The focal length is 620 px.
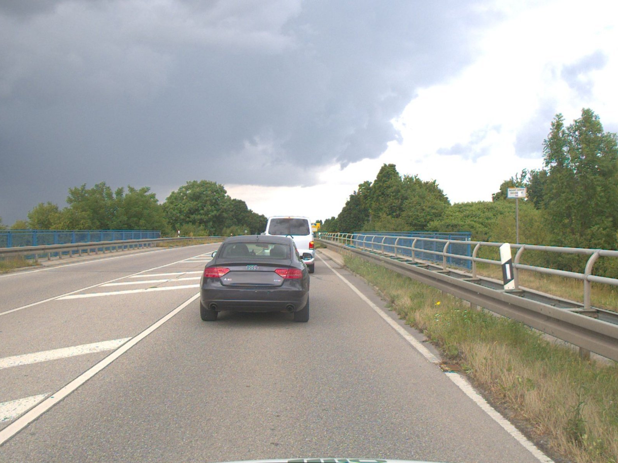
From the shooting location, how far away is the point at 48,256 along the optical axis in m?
28.3

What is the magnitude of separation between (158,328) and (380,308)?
4.63 m

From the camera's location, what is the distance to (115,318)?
1053 centimetres

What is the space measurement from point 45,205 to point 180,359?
4740 cm

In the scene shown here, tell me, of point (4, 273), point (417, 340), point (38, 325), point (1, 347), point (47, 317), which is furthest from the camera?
point (4, 273)

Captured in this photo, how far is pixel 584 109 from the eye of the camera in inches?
719

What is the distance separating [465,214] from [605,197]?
37.4 metres

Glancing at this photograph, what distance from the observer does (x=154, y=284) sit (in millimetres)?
17054

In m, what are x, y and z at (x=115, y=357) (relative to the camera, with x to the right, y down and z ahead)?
(-2.31, 1.43, 7.43)

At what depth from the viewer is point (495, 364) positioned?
21.1 feet

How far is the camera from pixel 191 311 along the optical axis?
11.5 metres

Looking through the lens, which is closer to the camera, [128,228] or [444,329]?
[444,329]

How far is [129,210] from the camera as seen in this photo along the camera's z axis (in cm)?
5196

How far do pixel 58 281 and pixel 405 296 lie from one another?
11117 millimetres

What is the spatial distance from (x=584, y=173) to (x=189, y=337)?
1395 cm

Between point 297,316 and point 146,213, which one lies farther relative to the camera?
point 146,213

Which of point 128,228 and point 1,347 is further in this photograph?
point 128,228

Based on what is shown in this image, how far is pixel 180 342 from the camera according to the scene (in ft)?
28.3

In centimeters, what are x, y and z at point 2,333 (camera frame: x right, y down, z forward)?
(-442, 140, 897)

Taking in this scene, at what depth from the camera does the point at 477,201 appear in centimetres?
5744

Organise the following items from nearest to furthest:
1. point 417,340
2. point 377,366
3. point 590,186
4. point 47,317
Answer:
point 377,366 < point 417,340 < point 47,317 < point 590,186

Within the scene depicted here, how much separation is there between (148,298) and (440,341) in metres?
7.45

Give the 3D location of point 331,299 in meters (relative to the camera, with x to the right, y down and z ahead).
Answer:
(0.49, 1.45, 13.79)
